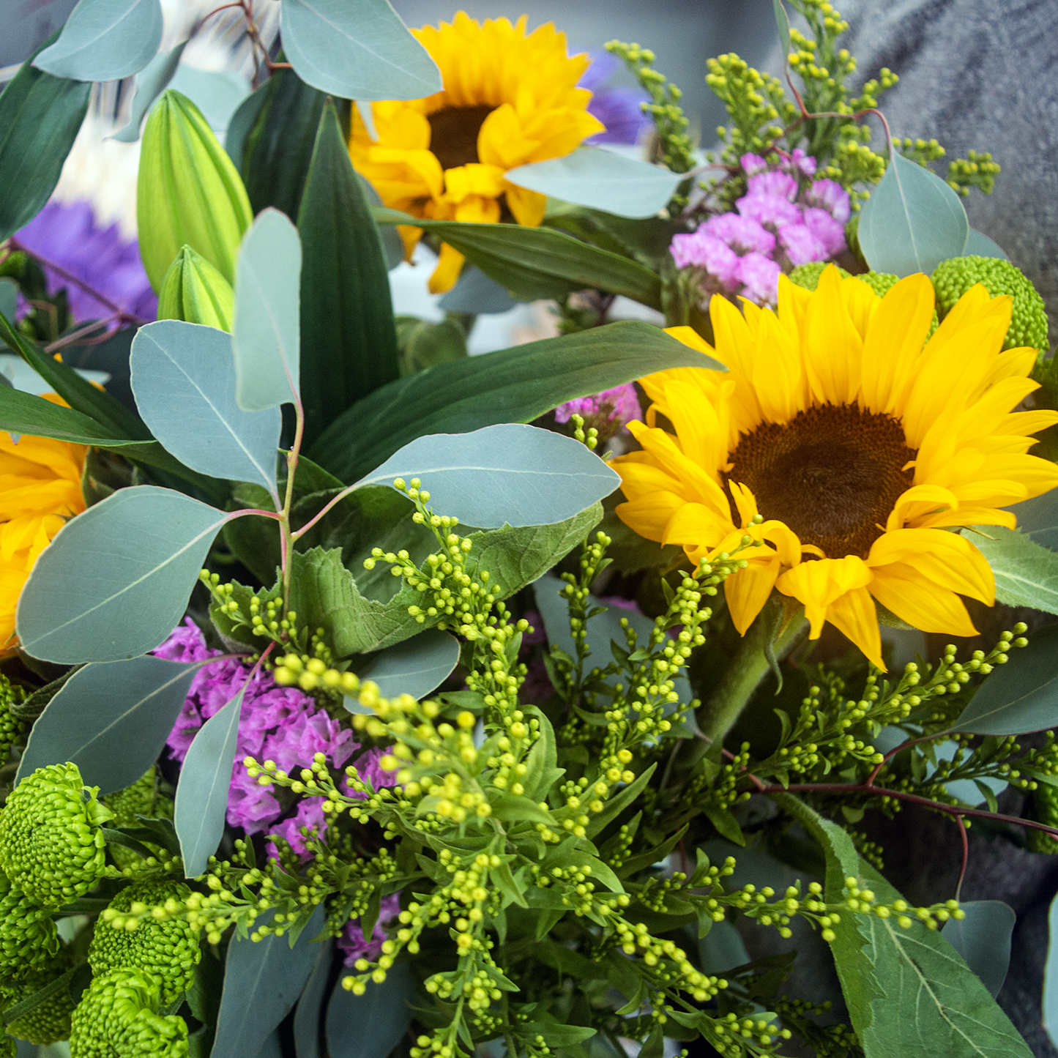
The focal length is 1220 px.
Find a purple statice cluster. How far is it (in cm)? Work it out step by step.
Location: (261, 736)
Edge pixels: (166, 639), (325, 827)
Size in the image = √((325 − 166)² + (827 − 639)²) = 246 px
Physical size ≈ 6.3 cm
Depth = focal length × physical size ÷ size in the image = 1220 × 6.3 ÷ 246 = 31.2 cm
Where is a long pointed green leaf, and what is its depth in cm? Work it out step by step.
Location: (496, 392)
Edge pixels: (312, 446), (718, 363)
Size in the image = √((718 − 312)² + (446 − 363)²) = 414 px
Physical size ≈ 11.1 cm
Depth = focal length × physical size ÷ size in the image = 1220 × 11.1 ÷ 414 = 32.7 cm
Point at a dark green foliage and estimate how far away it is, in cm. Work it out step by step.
Location: (342, 285)
Edge pixels: (329, 102), (345, 409)
Size in the image = √((345 − 329)² + (409 − 102)²) = 307 px
Physical size ≈ 9.2 cm
Depth = focal length × physical size ÷ size in the image = 1220 × 9.2 ÷ 307 = 36.6 cm
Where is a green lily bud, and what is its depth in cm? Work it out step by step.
Location: (187, 190)
Edge pixels: (170, 89), (230, 282)
Size in the image = √((230 − 170)² + (282 − 89)²) = 202 px
Physical size ≈ 5.4 cm
Depth = focal length × physical size ÷ size in the image = 1220 × 5.4 ÷ 202 = 32.6 cm
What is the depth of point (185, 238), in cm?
33.3
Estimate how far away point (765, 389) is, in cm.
32.4
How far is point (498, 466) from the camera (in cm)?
28.1
